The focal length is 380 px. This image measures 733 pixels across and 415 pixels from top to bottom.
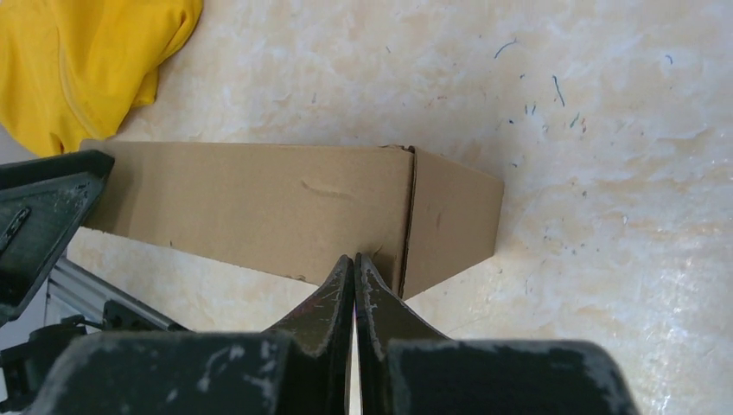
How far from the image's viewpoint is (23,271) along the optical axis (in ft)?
0.661

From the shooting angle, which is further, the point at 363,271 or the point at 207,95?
the point at 207,95

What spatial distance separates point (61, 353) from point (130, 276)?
155mm

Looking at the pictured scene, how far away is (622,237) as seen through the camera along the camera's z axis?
257mm

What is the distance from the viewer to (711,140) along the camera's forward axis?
0.766ft

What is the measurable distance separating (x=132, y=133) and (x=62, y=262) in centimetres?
30.5

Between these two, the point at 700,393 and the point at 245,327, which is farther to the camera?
the point at 245,327

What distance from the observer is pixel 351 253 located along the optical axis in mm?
151

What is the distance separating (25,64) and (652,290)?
0.778 metres

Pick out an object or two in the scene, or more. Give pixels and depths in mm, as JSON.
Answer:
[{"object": "box", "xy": [259, 203], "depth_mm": 175}]

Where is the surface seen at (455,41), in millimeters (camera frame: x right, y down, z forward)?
(74, -141, 312)

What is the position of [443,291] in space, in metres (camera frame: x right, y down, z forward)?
(0.066, 0.070, 0.321)

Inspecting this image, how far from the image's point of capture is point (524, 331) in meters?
0.289

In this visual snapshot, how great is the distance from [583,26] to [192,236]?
29.6 centimetres

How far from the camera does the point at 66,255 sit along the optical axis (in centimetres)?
66.3

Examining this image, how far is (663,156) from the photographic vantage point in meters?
0.245

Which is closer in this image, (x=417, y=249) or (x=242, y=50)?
(x=417, y=249)

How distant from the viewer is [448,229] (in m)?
0.184
